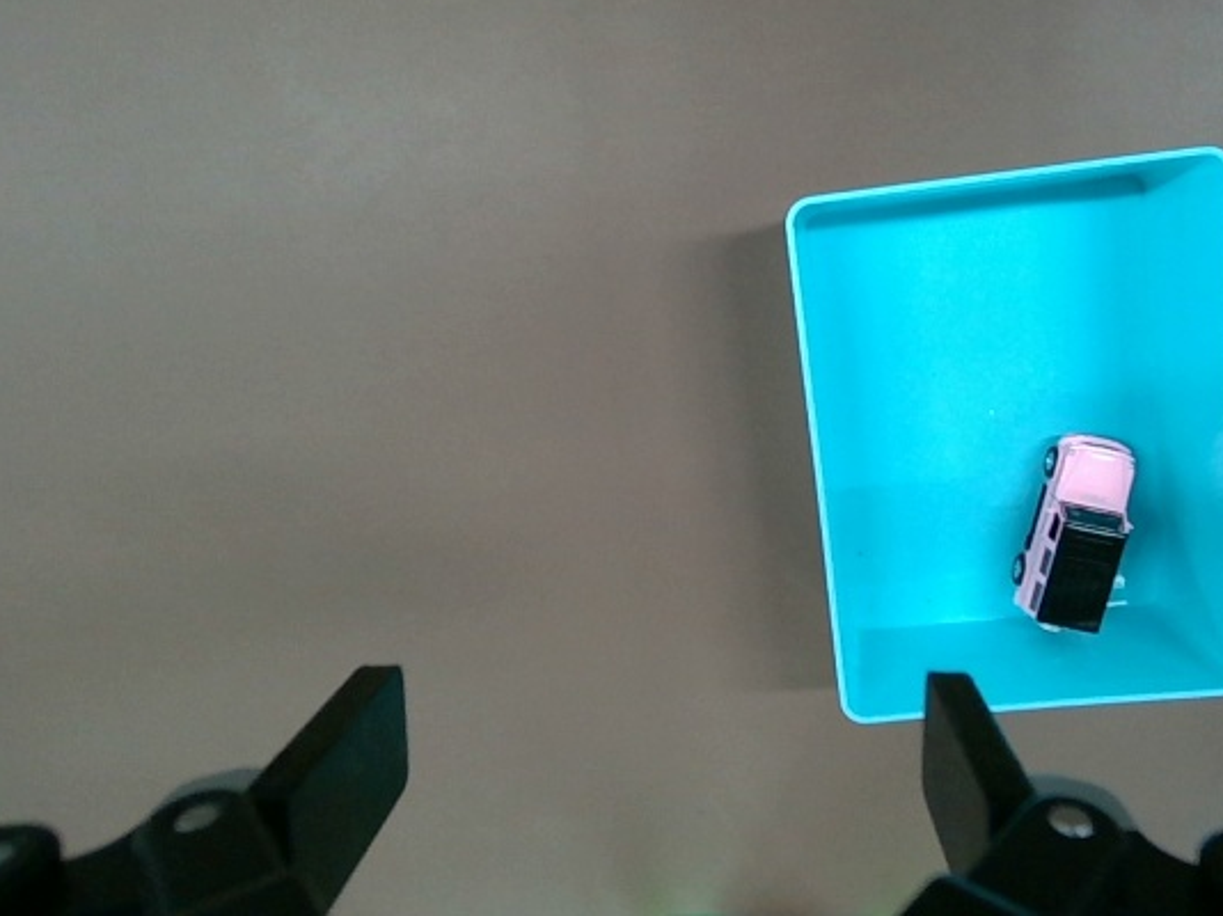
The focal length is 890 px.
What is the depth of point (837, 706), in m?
0.648
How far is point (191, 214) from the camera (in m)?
0.613
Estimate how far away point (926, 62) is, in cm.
55.9
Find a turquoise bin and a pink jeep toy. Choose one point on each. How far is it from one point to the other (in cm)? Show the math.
Turquoise bin: pixel (997, 314), depth ≈ 58.5 cm
Pink jeep toy: pixel (1063, 571), depth ≈ 55.9 cm
Difference across the image ≈ 16.8 cm
Depth difference = 58.5 - 55.9 = 2.6 cm
Total distance = √(difference across the image² + depth difference²) = √(16.8² + 2.6²) = 17.0 cm
